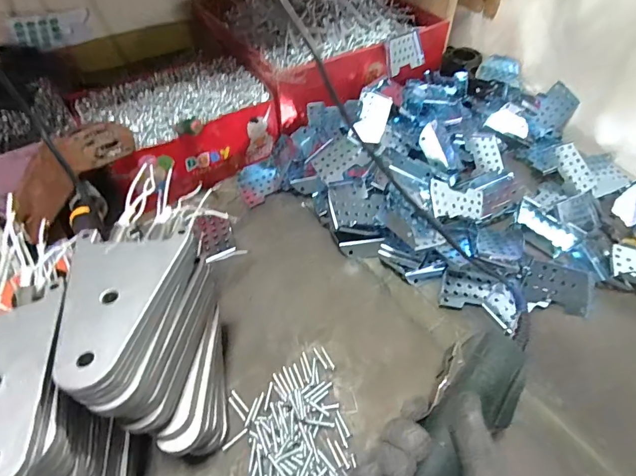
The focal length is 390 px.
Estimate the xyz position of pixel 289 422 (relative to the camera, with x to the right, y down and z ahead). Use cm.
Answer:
(-2.2, 14.4, 31.3)

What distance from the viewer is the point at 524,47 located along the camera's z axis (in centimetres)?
54.5

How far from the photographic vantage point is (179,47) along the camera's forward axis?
2.001 feet

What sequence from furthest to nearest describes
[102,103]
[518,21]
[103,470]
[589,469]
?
1. [518,21]
2. [102,103]
3. [589,469]
4. [103,470]

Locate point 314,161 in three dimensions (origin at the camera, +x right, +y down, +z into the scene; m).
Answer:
(-0.003, -0.089, 0.457)

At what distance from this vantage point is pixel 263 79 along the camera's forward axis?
19.11 inches

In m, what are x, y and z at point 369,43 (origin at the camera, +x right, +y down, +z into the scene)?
(0.070, -0.264, 0.523)

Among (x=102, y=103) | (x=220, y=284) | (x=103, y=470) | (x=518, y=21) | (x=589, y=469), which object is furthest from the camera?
(x=518, y=21)

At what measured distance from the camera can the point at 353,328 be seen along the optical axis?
1.215 ft

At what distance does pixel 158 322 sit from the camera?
0.238 m

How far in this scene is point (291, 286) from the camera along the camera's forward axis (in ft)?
1.329

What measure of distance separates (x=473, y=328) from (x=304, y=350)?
0.161 m

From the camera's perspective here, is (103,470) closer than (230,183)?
Yes

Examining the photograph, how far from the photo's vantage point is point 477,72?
569 mm

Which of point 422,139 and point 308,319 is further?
point 422,139

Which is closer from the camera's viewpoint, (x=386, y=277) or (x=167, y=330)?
(x=167, y=330)

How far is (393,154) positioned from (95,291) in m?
0.356

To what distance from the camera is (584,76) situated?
49.8 centimetres

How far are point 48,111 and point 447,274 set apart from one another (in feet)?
1.606

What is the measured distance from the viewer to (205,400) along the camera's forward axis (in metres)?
0.284

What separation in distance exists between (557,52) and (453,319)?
0.409 m

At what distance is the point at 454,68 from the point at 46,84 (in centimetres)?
55.5

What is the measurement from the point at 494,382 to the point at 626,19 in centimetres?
44.7
